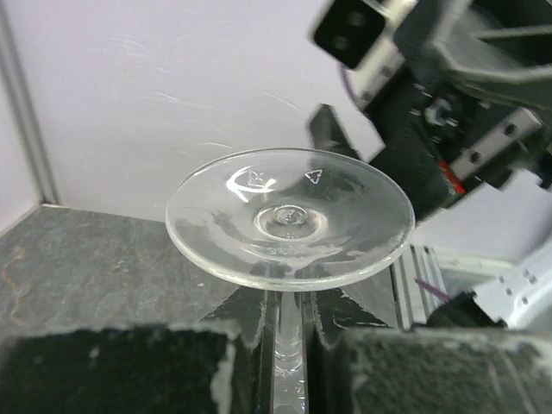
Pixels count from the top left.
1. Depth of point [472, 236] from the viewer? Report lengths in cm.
71.9
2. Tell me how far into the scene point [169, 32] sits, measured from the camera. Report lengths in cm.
60.4
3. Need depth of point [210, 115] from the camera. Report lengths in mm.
668
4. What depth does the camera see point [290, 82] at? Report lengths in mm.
613
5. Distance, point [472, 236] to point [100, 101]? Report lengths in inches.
29.6
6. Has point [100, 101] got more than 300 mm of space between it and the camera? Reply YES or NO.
YES
